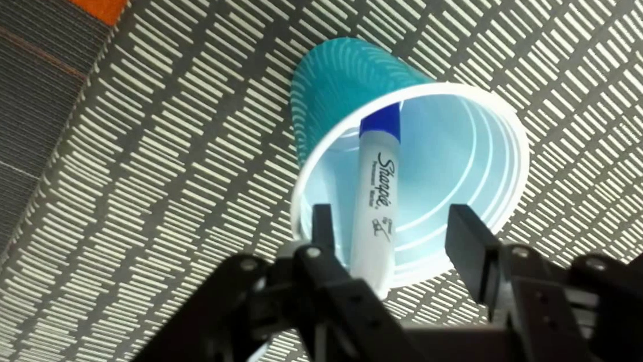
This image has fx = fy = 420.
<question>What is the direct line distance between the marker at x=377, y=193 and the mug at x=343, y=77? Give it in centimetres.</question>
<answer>About 5.3 cm apart.</answer>
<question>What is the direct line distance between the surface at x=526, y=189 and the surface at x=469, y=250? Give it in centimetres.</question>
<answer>About 21.7 cm apart.</answer>
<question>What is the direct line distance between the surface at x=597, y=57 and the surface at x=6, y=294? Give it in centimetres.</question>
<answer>About 43.7 cm apart.</answer>
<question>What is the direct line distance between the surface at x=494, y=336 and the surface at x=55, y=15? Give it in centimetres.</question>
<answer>About 80.1 cm apart.</answer>
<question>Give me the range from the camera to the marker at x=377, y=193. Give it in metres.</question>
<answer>It's about 0.191 m away.</answer>
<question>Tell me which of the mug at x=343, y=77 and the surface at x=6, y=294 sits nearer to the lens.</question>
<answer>The mug at x=343, y=77 is nearer the lens.</answer>
